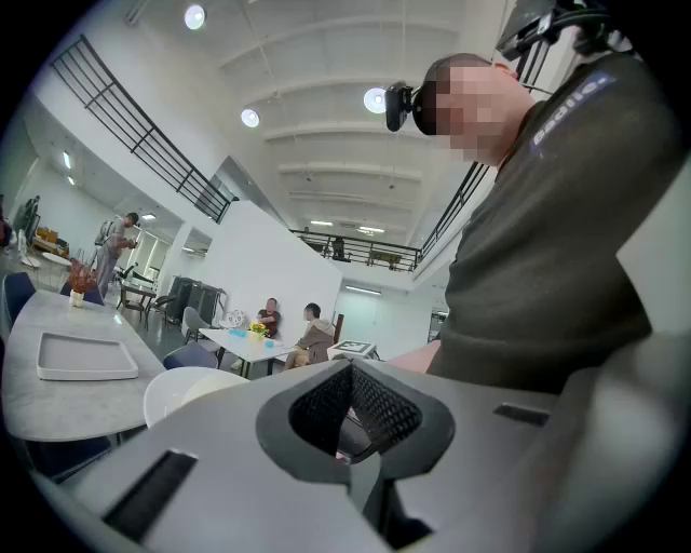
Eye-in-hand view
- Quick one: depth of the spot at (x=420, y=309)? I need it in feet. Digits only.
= 16.2
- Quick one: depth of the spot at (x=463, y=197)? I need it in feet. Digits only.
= 7.2
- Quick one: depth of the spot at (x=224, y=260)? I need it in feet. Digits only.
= 10.7
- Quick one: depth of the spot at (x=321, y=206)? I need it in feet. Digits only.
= 21.5
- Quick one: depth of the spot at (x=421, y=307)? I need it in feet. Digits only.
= 16.3
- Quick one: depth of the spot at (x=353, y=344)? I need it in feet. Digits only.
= 0.9
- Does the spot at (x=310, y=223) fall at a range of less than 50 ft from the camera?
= Yep.
